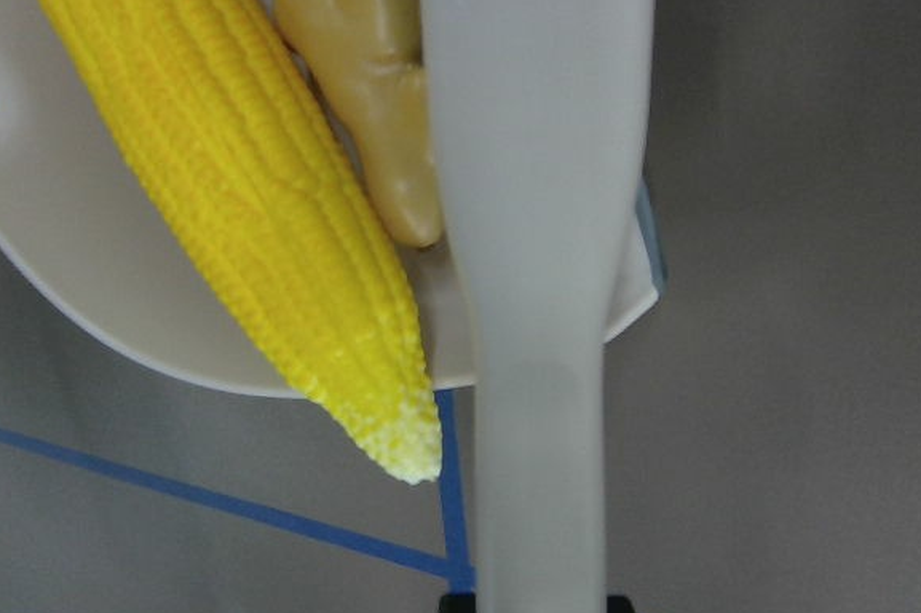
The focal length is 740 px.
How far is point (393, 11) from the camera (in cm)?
16.9
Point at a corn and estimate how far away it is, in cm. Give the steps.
Location: (213, 118)
Opposite edges: (160, 209), (323, 117)
Size in the image = sqrt((323 - 160)^2 + (209 - 117)^2) = 187 px
Actual size ≈ 4.7 cm
Depth = focal length * actual size / size in the image = 740 * 4.7 / 187 = 18.6 cm
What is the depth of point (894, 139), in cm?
17.6
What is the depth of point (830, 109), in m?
0.180
